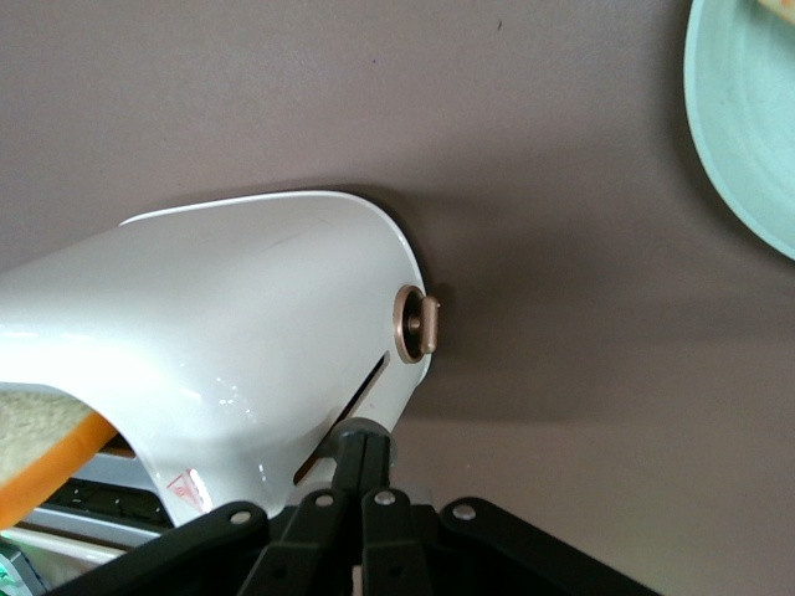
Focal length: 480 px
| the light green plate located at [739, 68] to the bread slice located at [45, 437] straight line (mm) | 294 |
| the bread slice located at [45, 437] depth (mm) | 170 |
